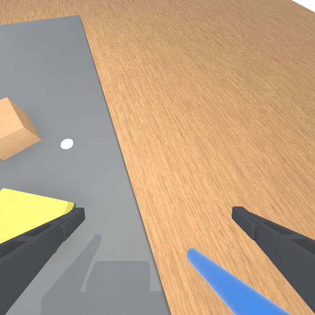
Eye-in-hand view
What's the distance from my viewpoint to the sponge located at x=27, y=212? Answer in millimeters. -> From where the picture was taken, the sponge located at x=27, y=212 is about 203mm away.
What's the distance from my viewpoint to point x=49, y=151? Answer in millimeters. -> From where the picture was taken, point x=49, y=151 is about 277mm away.
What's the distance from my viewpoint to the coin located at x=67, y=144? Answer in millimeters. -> From where the picture was taken, the coin located at x=67, y=144 is about 283mm away.
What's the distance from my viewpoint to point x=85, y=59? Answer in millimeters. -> From where the picture was taken, point x=85, y=59 is about 412mm away.
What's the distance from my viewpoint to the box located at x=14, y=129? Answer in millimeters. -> From where the picture was taken, the box located at x=14, y=129 is about 245mm away.
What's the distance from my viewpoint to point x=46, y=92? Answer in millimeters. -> From where the picture was taken, point x=46, y=92 is about 350mm away.
